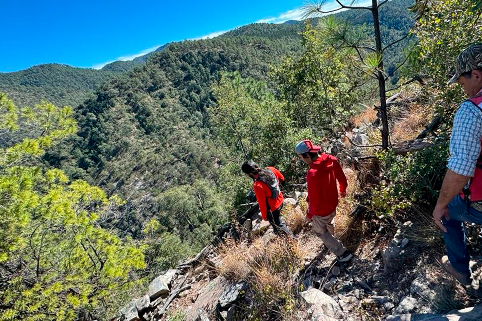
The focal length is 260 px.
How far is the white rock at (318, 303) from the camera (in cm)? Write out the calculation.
Opposite edges: (300, 292), (342, 315)
Actual size ≈ 42.8 cm
Size in the image = sqrt((342 - 300)^2 + (315 - 292)^2) = 48 px
Depth = focal length * actual size / size in the image = 260 * 42.8 / 48 = 231.8 cm
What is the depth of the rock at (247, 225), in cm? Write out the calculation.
Opposite edges: (247, 218), (247, 231)
Actual size ≈ 27.9 cm
Size in the image = 231 - 218 = 13 px
Depth = focal length * actual size / size in the image = 260 * 27.9 / 13 = 558.0 cm
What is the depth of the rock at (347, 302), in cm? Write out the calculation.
Opposite edges: (338, 301), (358, 301)
Actual size ≈ 18.1 cm
Size in the image = 358 - 338 = 20 px
Depth = focal length * actual size / size in the image = 260 * 18.1 / 20 = 235.3 cm
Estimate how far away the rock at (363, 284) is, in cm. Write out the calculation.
Opposite edges: (354, 277), (370, 291)
Actual size ≈ 20.3 cm
Size in the image = sqrt((370 - 354)^2 + (291 - 277)^2) = 21 px
Depth = focal length * actual size / size in the image = 260 * 20.3 / 21 = 251.3 cm
